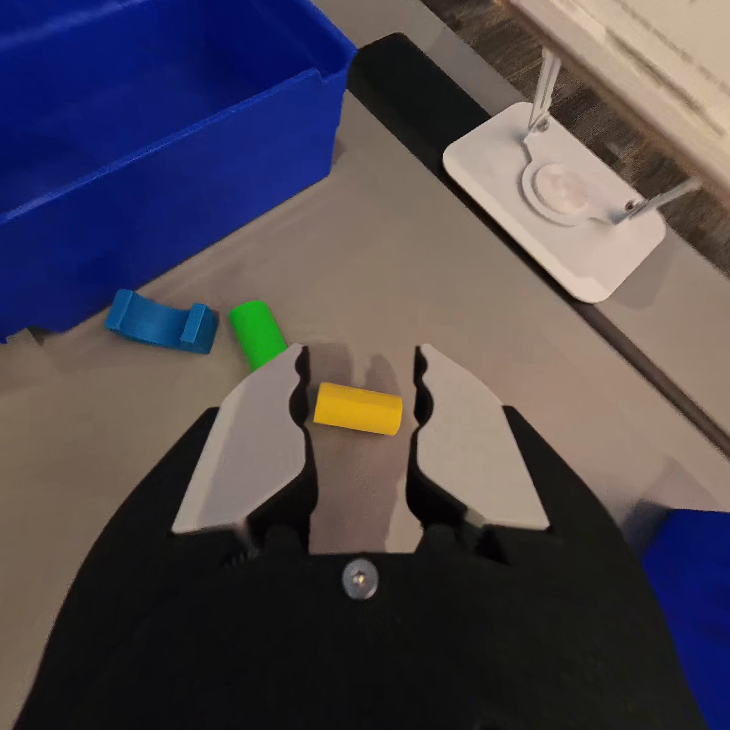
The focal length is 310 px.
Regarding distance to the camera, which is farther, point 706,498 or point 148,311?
point 706,498

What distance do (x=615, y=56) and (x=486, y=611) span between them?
0.908ft

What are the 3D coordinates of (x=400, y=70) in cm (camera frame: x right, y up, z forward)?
(4.1, 34.0, 35.3)

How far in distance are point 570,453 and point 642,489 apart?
68mm

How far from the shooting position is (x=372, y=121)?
328mm

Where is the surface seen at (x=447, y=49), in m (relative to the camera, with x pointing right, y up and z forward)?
(0.101, 0.386, 0.374)

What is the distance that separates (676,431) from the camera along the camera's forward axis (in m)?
0.276

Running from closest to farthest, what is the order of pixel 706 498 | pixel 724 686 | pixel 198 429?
pixel 198 429
pixel 724 686
pixel 706 498

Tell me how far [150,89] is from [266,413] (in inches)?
15.44

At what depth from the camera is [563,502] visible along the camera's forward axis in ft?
0.217

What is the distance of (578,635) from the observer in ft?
0.145

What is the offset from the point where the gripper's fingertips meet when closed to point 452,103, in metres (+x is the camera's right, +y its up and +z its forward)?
(0.101, 0.292, 0.205)

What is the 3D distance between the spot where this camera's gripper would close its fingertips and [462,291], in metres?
0.181

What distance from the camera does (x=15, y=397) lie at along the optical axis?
0.216 m

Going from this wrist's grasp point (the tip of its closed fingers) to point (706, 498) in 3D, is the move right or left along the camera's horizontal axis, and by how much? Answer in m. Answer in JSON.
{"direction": "right", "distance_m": 0.294}

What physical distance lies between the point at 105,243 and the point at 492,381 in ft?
0.978

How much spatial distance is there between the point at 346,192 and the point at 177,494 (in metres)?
0.305

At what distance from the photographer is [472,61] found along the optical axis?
375 mm

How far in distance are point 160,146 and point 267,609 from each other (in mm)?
219

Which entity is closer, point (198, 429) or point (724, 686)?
point (198, 429)

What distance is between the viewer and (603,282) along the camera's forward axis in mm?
307

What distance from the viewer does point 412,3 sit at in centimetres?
38.7

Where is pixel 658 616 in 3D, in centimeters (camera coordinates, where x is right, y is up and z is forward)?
(4.7, -4.1, 4.9)

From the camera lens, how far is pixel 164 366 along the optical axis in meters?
0.235

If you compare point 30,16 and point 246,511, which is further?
point 30,16

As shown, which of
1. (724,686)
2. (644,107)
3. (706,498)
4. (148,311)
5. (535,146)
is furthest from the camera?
(535,146)

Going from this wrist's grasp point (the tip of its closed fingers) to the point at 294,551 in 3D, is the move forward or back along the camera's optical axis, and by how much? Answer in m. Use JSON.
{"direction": "back", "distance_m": 0.088}
